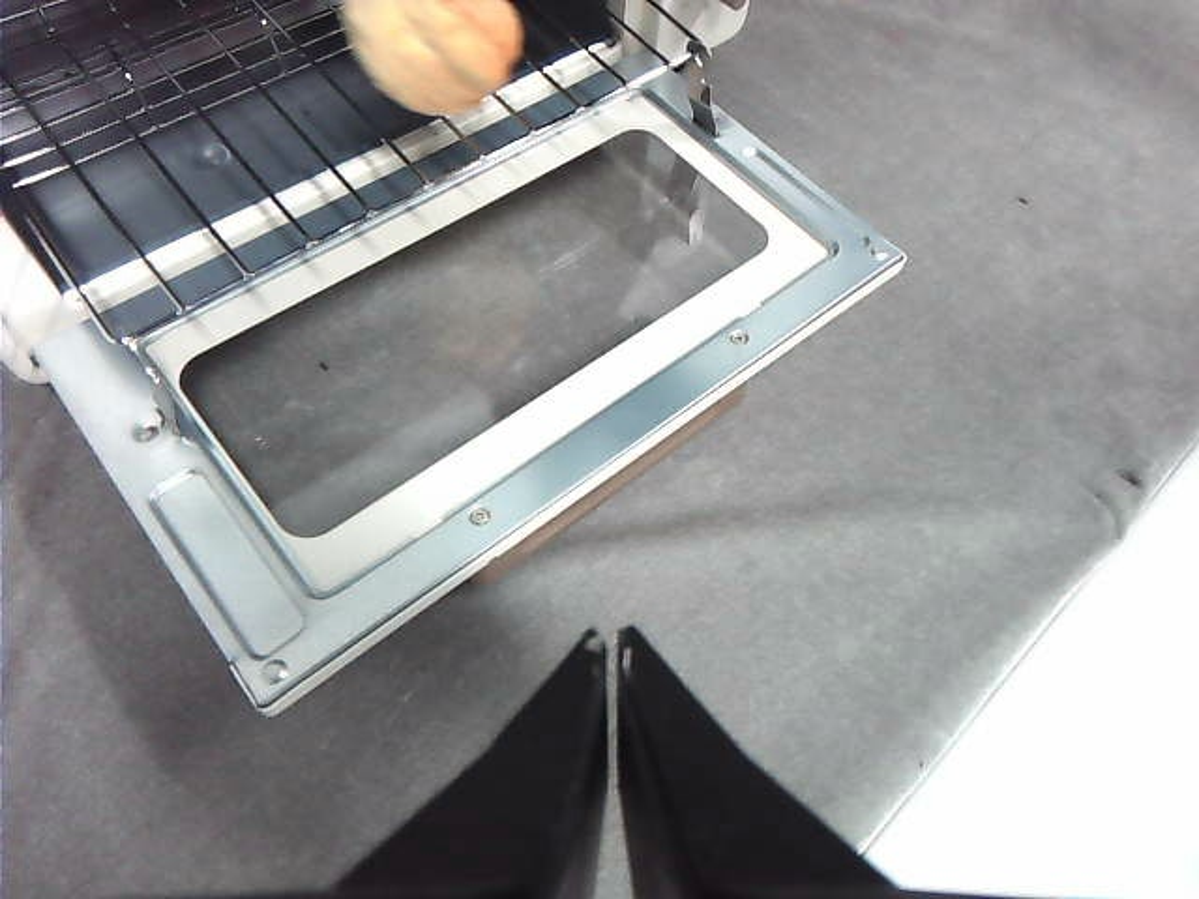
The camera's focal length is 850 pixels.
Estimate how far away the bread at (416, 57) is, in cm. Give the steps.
True size ≈ 6.1 cm
Endpoints: (358, 57), (519, 57)
Size in pixels = 519 − 358 = 161 px
Depth = focal length × true size ÷ size in pixels = 850 × 6.1 ÷ 161 = 32.2 cm
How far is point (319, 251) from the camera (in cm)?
32.7
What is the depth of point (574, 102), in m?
0.385
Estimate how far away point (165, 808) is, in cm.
26.9
